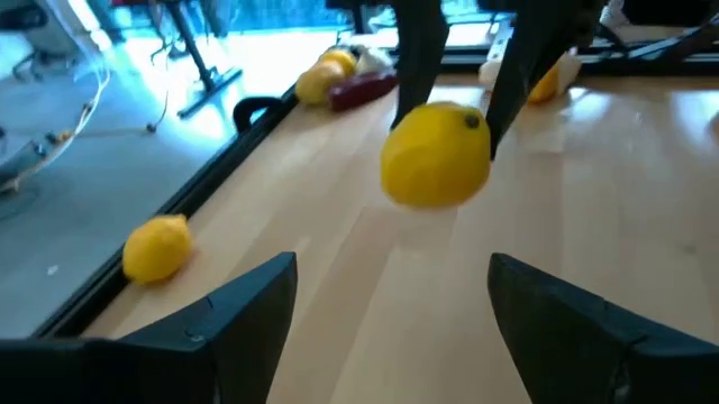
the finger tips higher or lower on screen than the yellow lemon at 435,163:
lower
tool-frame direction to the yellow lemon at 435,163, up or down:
up
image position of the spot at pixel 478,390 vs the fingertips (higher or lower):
lower
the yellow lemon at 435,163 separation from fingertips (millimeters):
56
